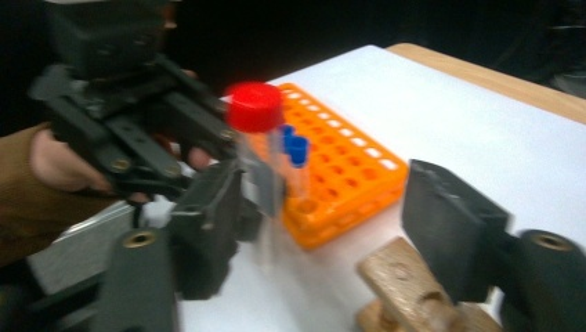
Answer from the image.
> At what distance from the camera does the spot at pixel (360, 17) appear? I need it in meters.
1.313 metres or so.
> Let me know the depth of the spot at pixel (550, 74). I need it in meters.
Around 1.500 metres.
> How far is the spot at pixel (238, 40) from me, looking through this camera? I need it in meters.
0.989 metres from the camera.
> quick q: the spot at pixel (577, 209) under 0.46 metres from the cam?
yes
